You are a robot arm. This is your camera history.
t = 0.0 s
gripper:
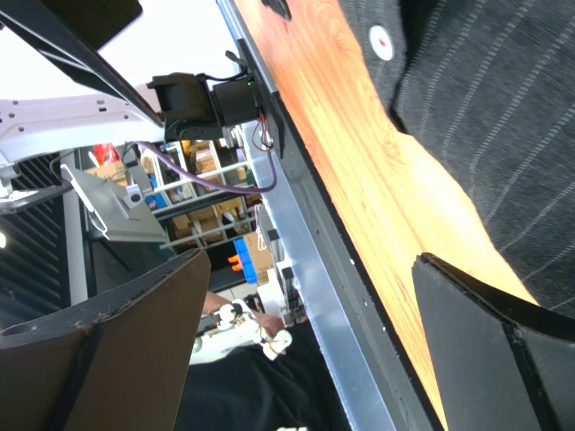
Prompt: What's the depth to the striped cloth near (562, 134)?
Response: 10.3 cm

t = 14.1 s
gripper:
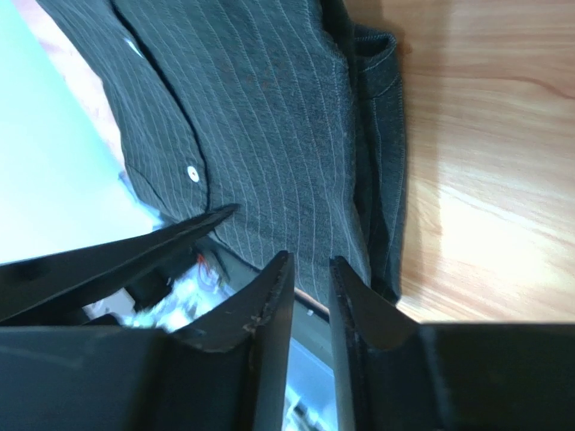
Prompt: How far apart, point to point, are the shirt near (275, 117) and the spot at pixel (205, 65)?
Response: 4.3 cm

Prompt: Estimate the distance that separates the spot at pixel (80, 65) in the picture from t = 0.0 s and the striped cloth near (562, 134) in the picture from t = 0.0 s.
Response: 22.2 cm

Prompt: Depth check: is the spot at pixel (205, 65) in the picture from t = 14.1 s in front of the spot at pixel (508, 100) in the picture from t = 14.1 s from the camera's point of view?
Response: no

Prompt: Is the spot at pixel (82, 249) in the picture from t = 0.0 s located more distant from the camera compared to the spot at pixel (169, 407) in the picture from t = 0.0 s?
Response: yes

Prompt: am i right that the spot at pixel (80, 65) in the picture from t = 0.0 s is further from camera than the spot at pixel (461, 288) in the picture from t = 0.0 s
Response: yes

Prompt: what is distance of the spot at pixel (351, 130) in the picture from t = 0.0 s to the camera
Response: 27.9 cm

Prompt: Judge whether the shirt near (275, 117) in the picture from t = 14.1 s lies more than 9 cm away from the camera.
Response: yes

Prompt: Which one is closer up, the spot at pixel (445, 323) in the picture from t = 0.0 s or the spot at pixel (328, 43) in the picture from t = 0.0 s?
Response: the spot at pixel (445, 323) in the picture from t = 0.0 s

